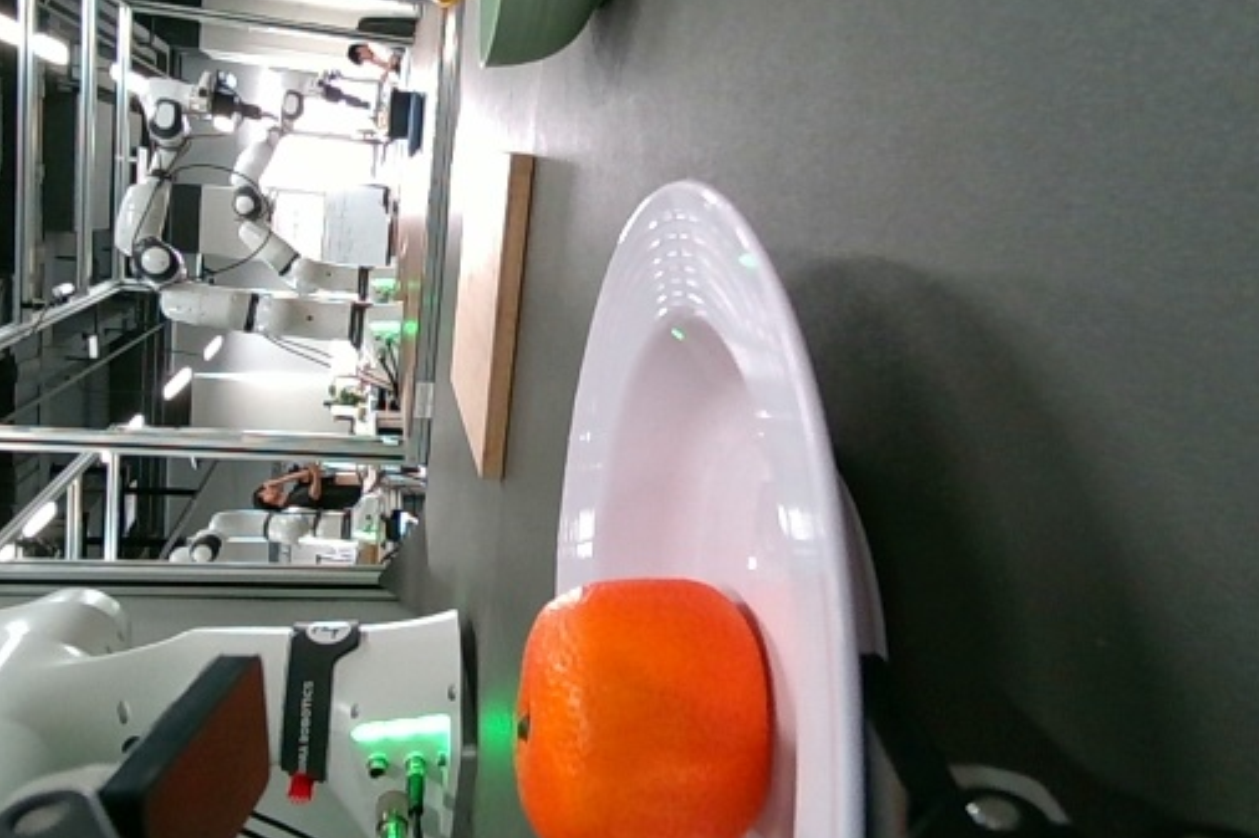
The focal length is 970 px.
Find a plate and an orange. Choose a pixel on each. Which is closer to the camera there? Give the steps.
Plate: pixel (680, 369), depth: about 26.0 cm
Orange: pixel (643, 719), depth: about 21.4 cm
Compare the depths: 21.4 < 26.0
Closer: orange
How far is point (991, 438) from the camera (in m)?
0.165
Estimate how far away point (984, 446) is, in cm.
16.8
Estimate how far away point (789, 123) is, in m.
0.257
